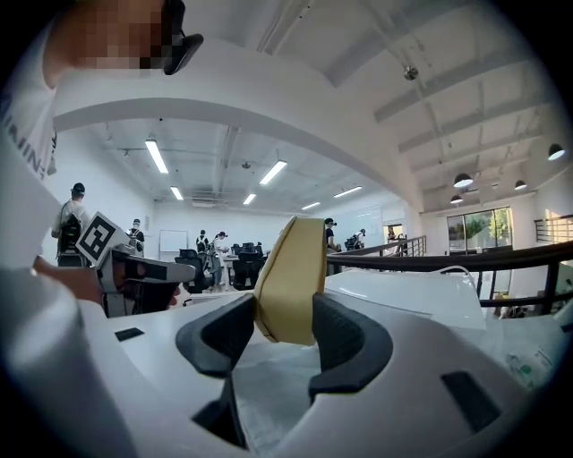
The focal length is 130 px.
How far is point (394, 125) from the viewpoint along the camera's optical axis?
2.304 meters

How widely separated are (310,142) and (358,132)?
113.5 cm

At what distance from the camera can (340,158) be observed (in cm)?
158.0

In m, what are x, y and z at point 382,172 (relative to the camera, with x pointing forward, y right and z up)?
(2.004, 1.725, 0.947)

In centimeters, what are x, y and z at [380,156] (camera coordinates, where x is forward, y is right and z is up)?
(205.7, 176.1, 127.7)

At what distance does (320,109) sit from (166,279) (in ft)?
6.423

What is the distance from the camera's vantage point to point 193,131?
88.28 inches

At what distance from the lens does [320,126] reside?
1258 mm

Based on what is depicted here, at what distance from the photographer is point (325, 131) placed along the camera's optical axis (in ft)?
4.220

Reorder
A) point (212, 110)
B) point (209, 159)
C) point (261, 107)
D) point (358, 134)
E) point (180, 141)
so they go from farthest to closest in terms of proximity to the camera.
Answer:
point (209, 159) > point (180, 141) > point (358, 134) > point (261, 107) > point (212, 110)

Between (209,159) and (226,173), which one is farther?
(226,173)

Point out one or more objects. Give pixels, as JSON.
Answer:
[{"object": "container", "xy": [291, 277]}]

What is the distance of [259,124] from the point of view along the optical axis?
1.021 m

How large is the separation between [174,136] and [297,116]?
2.924m

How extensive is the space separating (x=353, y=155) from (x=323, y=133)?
526 mm

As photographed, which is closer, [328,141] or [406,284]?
[406,284]

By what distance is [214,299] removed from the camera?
1.043ft

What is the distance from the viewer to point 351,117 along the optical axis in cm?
170.2
